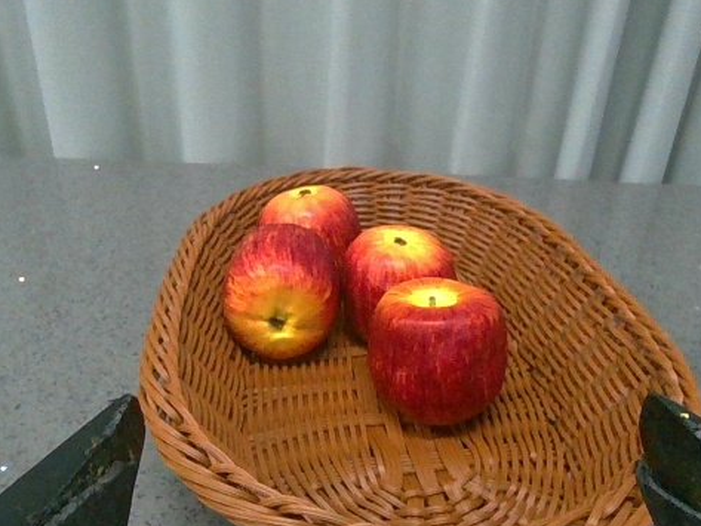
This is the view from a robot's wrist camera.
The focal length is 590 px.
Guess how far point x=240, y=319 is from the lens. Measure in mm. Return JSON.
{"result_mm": 313}
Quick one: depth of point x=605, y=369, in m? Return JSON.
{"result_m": 0.29}
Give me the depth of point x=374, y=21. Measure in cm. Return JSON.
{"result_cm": 61}
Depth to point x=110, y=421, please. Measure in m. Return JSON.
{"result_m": 0.09}
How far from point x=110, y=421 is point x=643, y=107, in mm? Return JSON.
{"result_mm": 695}
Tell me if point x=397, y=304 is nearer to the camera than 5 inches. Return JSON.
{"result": false}
